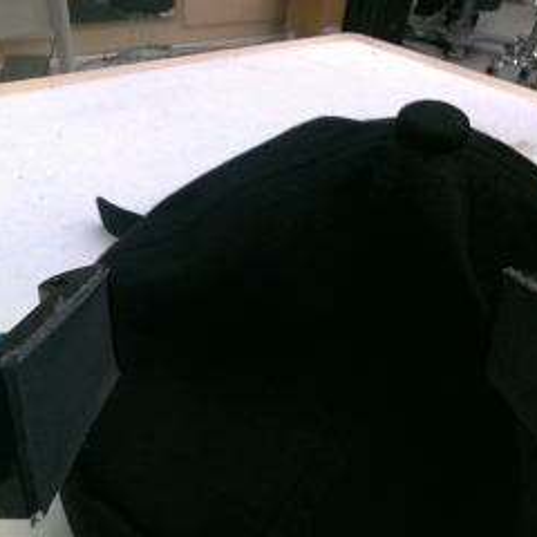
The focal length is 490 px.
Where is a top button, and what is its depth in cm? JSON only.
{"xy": [432, 124], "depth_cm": 11.2}
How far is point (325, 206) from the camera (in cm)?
11.9
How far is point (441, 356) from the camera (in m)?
0.103
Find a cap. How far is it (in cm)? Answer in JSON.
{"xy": [338, 278], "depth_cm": 11.9}
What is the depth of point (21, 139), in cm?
33.2
